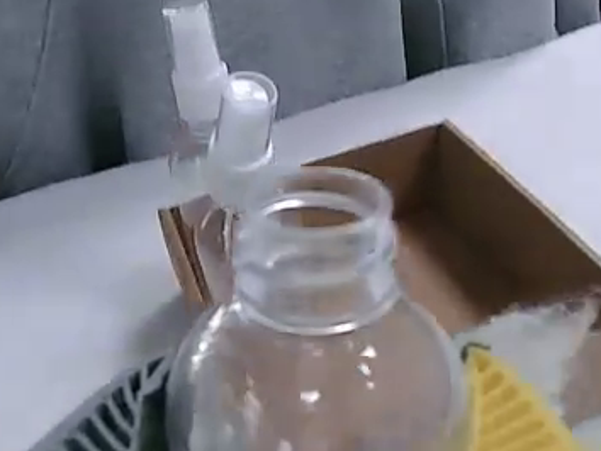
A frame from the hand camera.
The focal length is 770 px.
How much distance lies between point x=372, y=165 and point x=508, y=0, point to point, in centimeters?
Around 19.5 cm
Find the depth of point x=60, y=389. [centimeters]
Around 36.3 cm
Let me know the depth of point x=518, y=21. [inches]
Around 21.4 in
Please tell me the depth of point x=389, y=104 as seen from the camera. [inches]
Around 20.7 in
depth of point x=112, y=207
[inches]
Around 18.7 in
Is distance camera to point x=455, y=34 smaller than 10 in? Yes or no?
No
